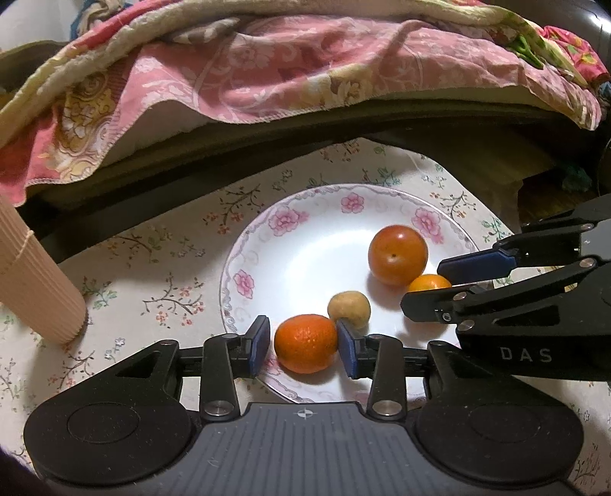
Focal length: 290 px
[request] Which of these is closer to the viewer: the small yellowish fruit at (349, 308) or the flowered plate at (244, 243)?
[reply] small yellowish fruit
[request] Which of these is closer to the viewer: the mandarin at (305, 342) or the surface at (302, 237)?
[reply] mandarin at (305, 342)
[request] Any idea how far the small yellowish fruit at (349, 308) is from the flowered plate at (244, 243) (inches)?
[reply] 3.4
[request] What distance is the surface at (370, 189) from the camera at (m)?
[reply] 0.229
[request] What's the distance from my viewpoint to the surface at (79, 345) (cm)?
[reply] 17.6
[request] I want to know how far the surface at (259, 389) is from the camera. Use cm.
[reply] 16.2
